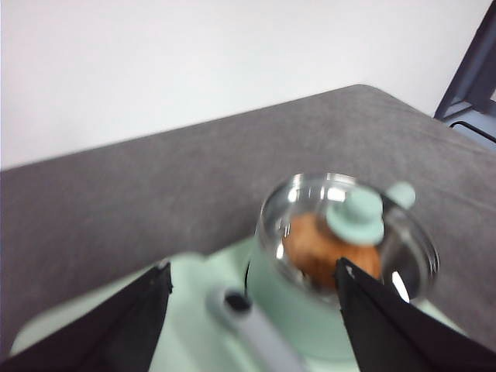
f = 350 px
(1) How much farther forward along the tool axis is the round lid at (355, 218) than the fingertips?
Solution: 0.149 metres
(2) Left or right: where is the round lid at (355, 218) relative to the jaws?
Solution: right
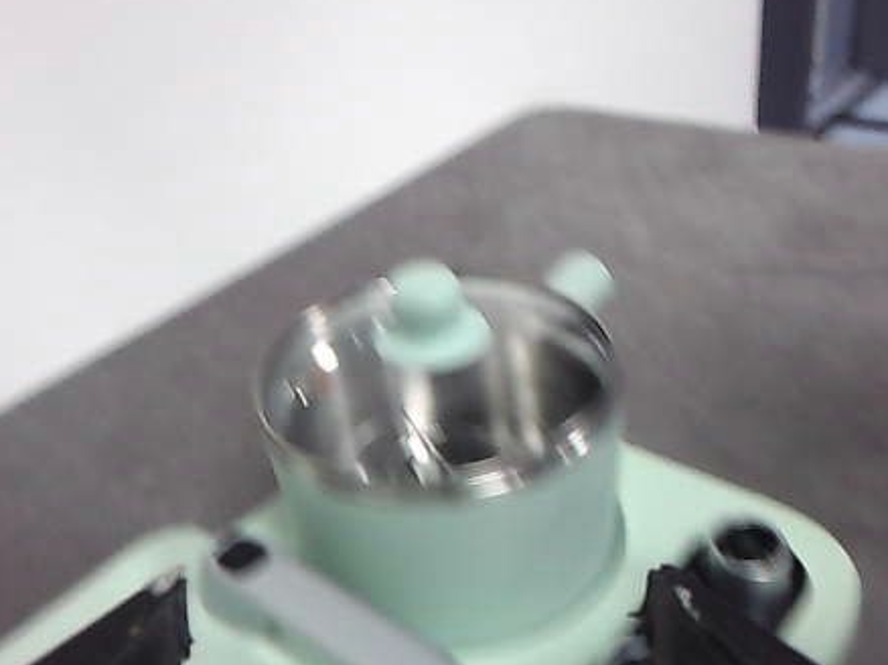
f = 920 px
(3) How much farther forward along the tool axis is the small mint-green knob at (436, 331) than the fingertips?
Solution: 0.254 metres
